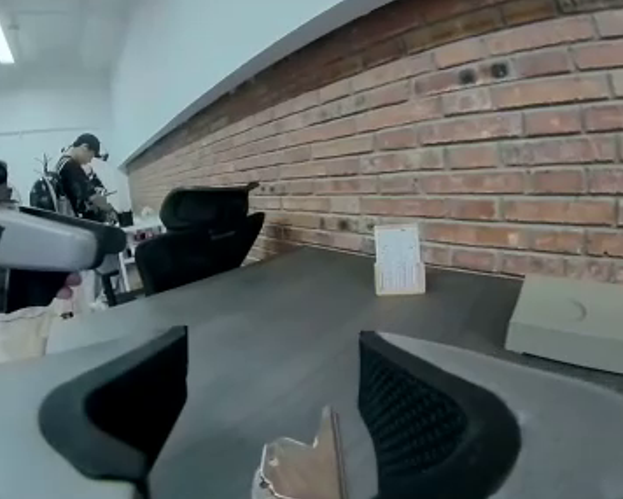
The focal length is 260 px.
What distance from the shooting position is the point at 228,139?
1.159 metres

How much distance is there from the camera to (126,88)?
194.6cm

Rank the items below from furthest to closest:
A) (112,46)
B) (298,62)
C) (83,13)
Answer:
(112,46)
(83,13)
(298,62)

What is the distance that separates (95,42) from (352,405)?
430.4 centimetres

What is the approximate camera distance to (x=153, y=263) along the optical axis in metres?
0.663

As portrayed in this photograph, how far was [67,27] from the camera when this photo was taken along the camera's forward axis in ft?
5.181

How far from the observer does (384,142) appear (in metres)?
0.658

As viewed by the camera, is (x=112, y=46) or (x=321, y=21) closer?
(x=321, y=21)

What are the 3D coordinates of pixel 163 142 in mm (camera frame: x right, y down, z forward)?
(-1221, -870, 1857)

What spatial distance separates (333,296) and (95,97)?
14.461 feet

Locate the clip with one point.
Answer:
(308, 484)

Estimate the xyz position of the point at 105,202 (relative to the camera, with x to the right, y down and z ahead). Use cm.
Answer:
(-145.9, -29.8, 152.5)

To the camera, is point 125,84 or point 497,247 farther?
point 125,84

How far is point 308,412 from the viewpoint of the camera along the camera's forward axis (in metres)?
0.293

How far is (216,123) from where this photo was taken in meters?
1.207

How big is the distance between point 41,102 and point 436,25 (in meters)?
4.620

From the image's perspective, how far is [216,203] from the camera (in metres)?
0.726

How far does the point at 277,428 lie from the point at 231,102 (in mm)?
1221
